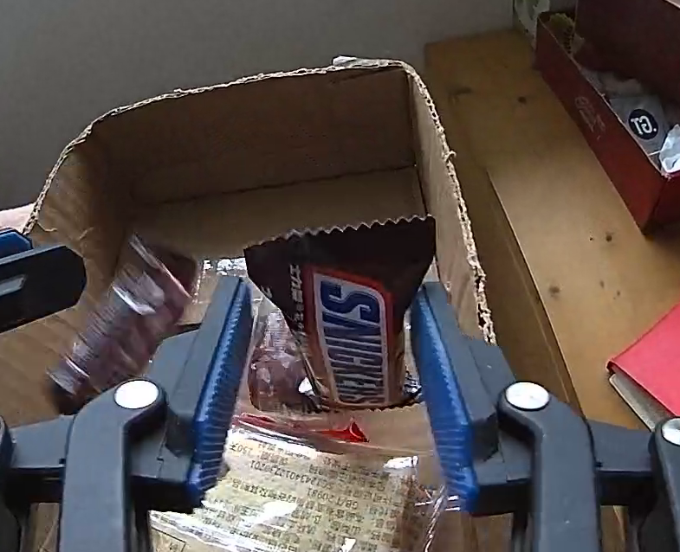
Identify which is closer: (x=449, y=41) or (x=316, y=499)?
(x=316, y=499)

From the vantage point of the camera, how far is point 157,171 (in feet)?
0.840

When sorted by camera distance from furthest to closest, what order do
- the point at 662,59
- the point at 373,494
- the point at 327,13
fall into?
the point at 327,13 → the point at 662,59 → the point at 373,494

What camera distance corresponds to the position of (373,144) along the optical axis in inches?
9.57

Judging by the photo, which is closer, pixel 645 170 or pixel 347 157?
pixel 347 157

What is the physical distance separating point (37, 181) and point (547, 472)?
0.929 meters

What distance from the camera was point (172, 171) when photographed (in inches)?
10.10

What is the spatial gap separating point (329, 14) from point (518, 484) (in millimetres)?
686

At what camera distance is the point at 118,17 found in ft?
1.947

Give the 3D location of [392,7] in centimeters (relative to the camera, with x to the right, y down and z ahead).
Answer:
(7.4, -35.9, 65.4)

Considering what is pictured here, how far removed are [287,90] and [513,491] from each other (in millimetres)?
194

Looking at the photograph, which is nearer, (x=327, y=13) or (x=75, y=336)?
(x=75, y=336)

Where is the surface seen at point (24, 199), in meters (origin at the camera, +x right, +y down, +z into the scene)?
(-0.561, -0.112, 0.831)

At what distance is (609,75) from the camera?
514mm

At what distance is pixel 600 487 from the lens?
7.4 centimetres

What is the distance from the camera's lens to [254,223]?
25.4 centimetres

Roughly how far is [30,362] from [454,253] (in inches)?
6.54

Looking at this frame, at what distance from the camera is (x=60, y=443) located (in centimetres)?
7.4

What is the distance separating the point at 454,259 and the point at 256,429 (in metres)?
0.086

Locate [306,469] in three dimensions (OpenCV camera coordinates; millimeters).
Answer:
(-10, 59, 155)

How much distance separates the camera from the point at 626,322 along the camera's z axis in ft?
1.444

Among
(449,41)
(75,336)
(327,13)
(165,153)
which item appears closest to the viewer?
(75,336)

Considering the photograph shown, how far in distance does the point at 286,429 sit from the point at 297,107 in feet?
0.459
